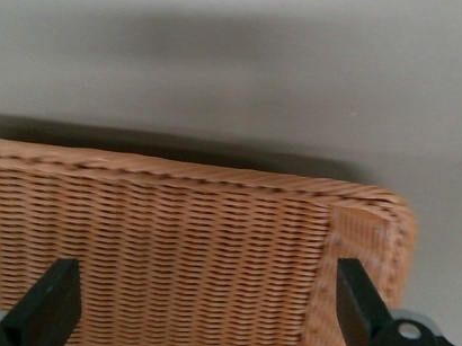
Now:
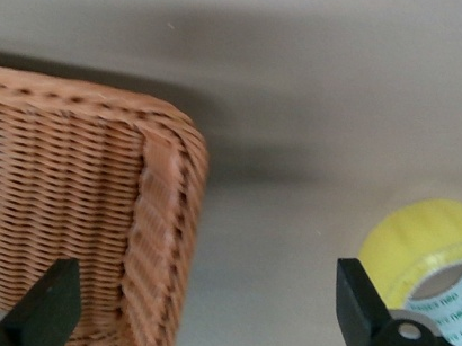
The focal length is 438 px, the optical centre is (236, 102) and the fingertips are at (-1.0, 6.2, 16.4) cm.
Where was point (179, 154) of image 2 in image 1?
[395, 230]
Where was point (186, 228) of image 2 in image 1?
[394, 286]
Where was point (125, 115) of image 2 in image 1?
[356, 202]
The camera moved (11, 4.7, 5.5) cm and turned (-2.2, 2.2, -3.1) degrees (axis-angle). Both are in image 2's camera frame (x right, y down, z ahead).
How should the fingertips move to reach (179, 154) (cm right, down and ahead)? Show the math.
Match in image 1: (395, 230)
Lens distortion: small
With the camera's turn undone = (395, 230) rotated by (2.2, -2.2, 3.1) degrees = (368, 218)
Disparity in x = 368 - 179 = 189 px
Pixels from centre = 368 - 236 = 132 px
Depth = (focal length * move right - pixels from centre * move ahead) / disparity = (438 * 11 - 132 * 5.5) / 189 = (4818 - 726) / 189 = 4092 / 189 = 21.7 cm
Right of the camera = (x - centre x) * depth / focal length = (179 - 236) * 21.7 / 438 = -2.8 cm
Down from the camera = (y - centre y) * depth / focal length = (154 - 102) * 21.7 / 438 = 2.6 cm
From the fingertips = (right, down, depth) - fingertips = (-2.8, 2.6, 21.7) - (-1.0, 6.2, 16.4) = (-1.8, -3.6, 5.3) cm
If I closed now, would that point be between the fingertips? no
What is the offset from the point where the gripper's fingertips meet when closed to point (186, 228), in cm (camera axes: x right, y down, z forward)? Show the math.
Match in image 1: (394, 286)
Lens distortion: small
With the camera's turn undone = (394, 286) rotated by (2.2, -2.2, 3.1) degrees = (364, 272)
Disparity in x = 364 - 186 = 178 px
Pixels from centre = 364 - 236 = 128 px
Depth = (focal length * move right - pixels from centre * move ahead) / disparity = (438 * 11 - 128 * 5.5) / 178 = (4818 - 704) / 178 = 4114 / 178 = 23.1 cm
Right of the camera = (x - centre x) * depth / focal length = (186 - 236) * 23.1 / 438 = -2.6 cm
Down from the camera = (y - centre y) * depth / focal length = (228 - 102) * 23.1 / 438 = 6.6 cm
From the fingertips = (right, down, depth) - fingertips = (-2.6, 6.6, 23.1) - (-1.0, 6.2, 16.4) = (-1.6, 0.4, 6.7) cm
If I closed now, would that point be between the fingertips? no
